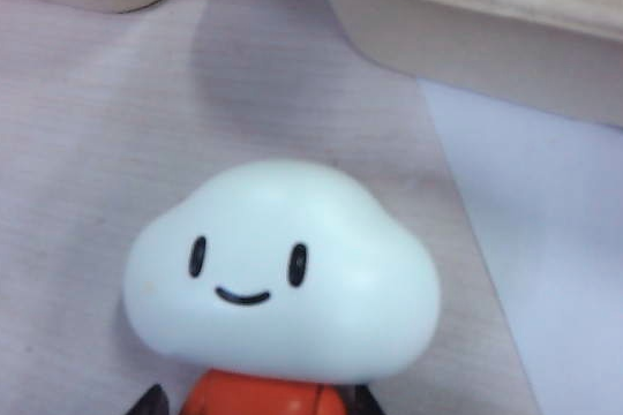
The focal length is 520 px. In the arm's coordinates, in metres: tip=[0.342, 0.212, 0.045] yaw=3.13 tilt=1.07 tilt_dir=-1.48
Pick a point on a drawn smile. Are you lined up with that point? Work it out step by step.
Drawn smile: pixel (242, 299)
Spot straight below the gripper: (263, 391)
Error right in the picture ≈ 0.001 m
Error up in the picture ≈ 0.011 m
Picture right, in the arm's axes = (cos(yaw), sin(yaw)) = (cos(3.13), sin(3.13)) = (-1.000, 0.012)
Picture up, in the arm's axes = (-sin(yaw), cos(yaw)) = (-0.012, -1.000)
Move = error right × picture right + error up × picture up = 0.001 × (-1.000, 0.012) + 0.011 × (-0.012, -1.000) = (-0.001, -0.011) m
Goal = tip + move = (0.342, 0.212) + (-0.001, -0.011) = (0.341, 0.201) m
Length of the move = √((-0.001)² + (-0.011)²) = 0.011 m
Lined up (within 0.02 m)? 0.011 < 0.02, so yes
